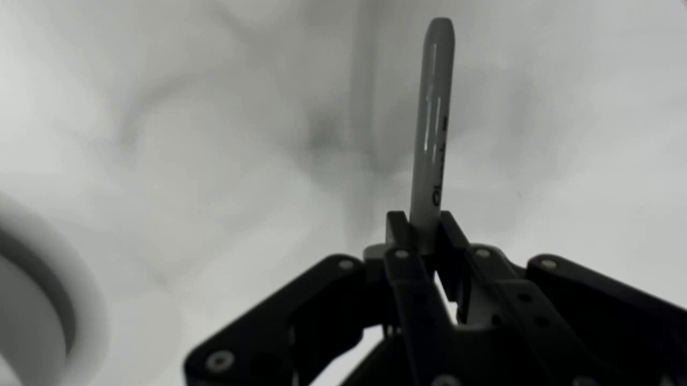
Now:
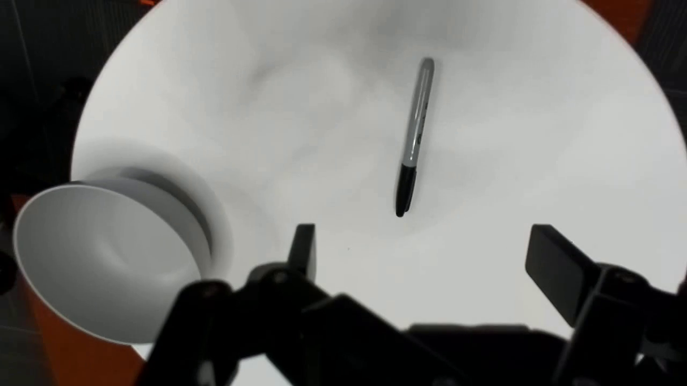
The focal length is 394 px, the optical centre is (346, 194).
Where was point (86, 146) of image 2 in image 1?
out of view
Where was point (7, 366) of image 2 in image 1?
out of view
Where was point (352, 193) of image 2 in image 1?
[287, 230]
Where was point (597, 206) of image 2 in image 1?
[635, 231]
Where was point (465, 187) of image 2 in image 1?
hidden
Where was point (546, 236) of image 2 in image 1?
on the gripper
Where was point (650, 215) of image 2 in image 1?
out of view
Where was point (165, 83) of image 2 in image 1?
out of view
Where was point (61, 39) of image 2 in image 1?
out of view
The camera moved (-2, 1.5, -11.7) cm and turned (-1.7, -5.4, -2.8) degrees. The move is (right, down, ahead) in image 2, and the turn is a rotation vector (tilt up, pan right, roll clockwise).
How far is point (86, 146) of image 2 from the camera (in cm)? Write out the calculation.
In image 1: out of view, so can't triangulate
Depth by eye ≈ 37.4 cm
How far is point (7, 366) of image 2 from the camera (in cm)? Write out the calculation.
In image 1: out of view, so can't triangulate
Depth by eye ≈ 178.2 cm
